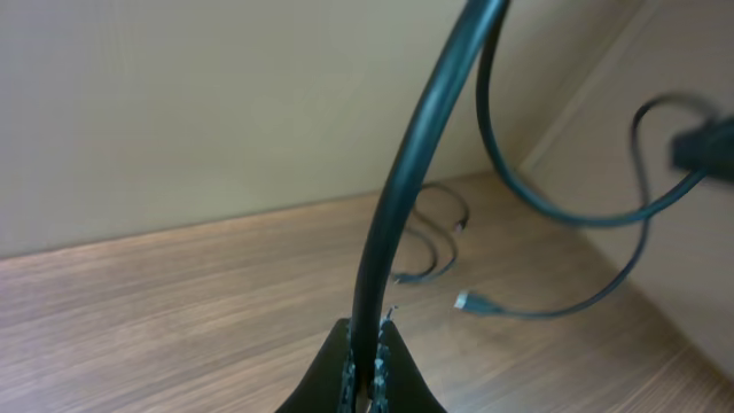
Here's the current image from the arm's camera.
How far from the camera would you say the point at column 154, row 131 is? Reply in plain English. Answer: The camera is 0.440 m from the point at column 154, row 131.
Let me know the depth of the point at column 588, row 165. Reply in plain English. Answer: Approximately 0.816 m.
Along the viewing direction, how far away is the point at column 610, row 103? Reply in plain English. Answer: Maybe 0.754 m.
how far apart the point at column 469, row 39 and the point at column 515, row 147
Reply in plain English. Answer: ~0.903 m
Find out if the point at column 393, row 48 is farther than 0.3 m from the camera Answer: Yes.
